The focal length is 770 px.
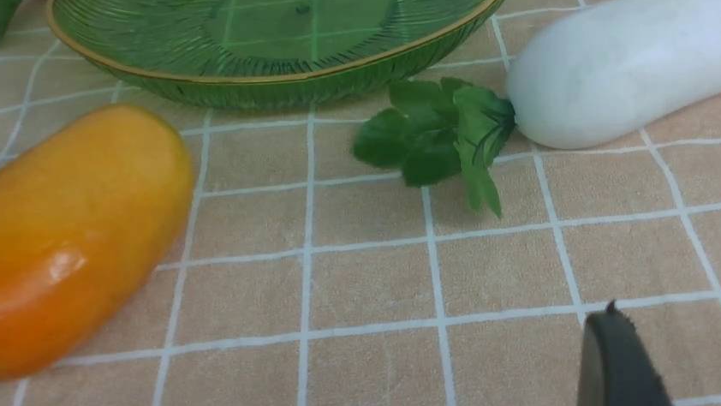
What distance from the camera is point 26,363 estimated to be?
9.76 inches

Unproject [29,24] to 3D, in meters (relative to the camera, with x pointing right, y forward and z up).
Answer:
(-0.188, 0.451, 0.102)

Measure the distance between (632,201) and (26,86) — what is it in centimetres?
30.3

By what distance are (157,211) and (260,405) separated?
0.08 metres

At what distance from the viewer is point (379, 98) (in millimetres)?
362

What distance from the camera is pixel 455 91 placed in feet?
0.99

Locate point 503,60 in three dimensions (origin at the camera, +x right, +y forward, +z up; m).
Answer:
(0.070, 0.376, 0.070)

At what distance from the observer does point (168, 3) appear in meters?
0.45

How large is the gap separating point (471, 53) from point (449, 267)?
14.2 cm

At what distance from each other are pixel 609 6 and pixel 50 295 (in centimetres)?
23.6

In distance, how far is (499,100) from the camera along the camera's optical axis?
1.019 feet

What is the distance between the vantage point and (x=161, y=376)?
0.876 ft

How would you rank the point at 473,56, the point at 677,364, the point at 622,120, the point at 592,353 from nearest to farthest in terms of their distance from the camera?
the point at 592,353
the point at 677,364
the point at 622,120
the point at 473,56

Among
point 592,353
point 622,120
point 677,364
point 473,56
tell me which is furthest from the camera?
point 473,56

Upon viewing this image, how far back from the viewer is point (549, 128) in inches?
12.18

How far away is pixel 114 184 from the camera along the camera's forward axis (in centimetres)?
27.0

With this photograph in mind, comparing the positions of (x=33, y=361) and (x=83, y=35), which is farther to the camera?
(x=83, y=35)

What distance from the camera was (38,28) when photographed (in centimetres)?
44.6

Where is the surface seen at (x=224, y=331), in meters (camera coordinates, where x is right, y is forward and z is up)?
(-0.048, 0.277, -0.045)

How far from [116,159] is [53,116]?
5.03 inches

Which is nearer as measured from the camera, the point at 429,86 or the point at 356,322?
the point at 356,322

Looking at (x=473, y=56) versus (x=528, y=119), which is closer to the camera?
(x=528, y=119)

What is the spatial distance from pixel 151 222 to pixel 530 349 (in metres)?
0.14
